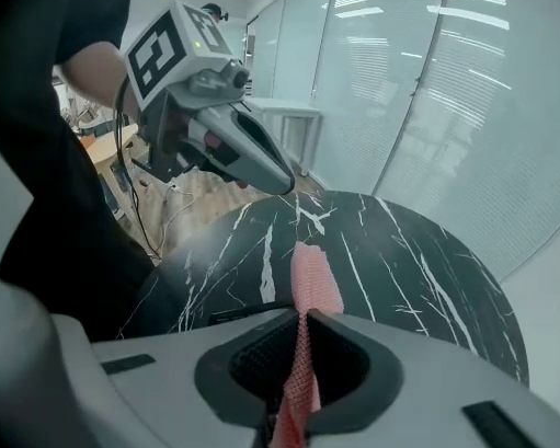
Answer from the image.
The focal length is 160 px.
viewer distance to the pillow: Not visible
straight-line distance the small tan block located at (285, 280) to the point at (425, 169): Not in the image
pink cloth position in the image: (313, 275)
